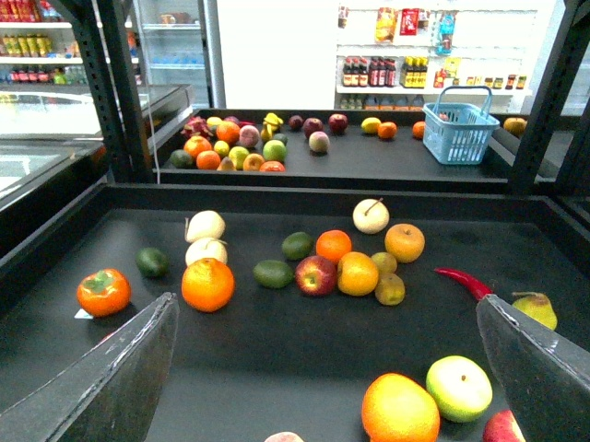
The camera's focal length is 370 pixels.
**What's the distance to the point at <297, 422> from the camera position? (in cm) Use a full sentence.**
The point at <297, 422> has a depth from the camera of 51.2 cm.

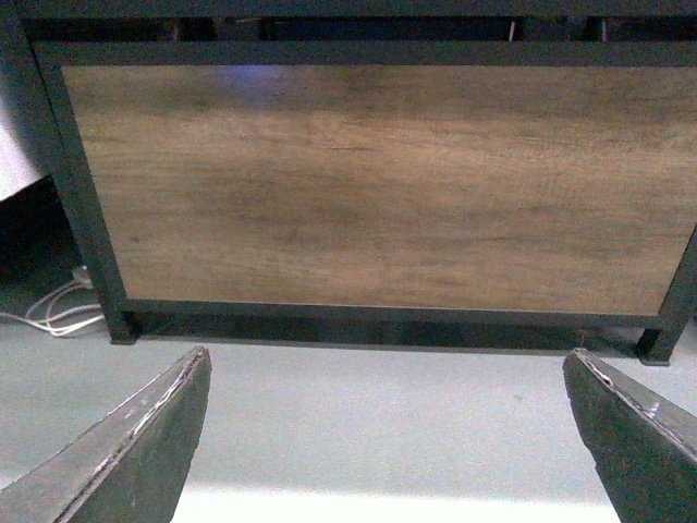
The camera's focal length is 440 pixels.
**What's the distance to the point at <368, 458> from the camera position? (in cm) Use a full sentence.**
The point at <368, 458> has a depth from the camera of 65.1 cm.

